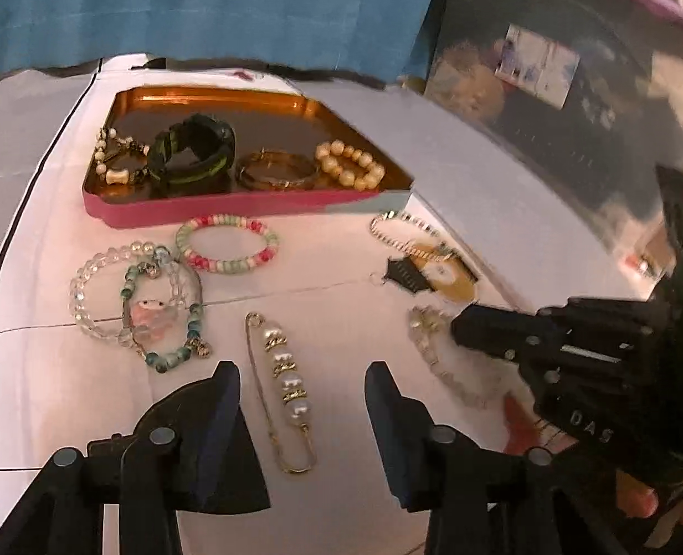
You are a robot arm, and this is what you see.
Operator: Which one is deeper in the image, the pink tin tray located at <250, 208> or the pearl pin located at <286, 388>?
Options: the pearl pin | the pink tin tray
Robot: the pink tin tray
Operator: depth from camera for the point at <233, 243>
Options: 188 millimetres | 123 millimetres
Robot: 188 millimetres
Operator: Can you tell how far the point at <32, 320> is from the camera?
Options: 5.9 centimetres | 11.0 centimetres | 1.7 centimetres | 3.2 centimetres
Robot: 11.0 centimetres
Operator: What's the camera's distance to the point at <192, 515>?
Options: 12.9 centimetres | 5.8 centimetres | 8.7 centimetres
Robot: 8.7 centimetres
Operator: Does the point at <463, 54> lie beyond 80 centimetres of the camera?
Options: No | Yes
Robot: No
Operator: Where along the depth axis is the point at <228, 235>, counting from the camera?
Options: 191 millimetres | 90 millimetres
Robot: 191 millimetres
